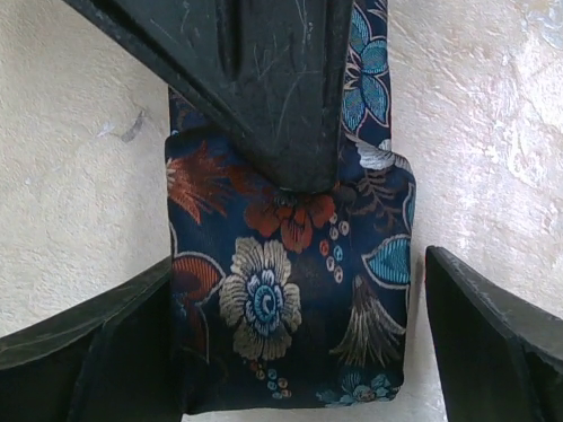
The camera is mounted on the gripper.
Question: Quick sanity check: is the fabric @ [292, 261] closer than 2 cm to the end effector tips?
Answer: no

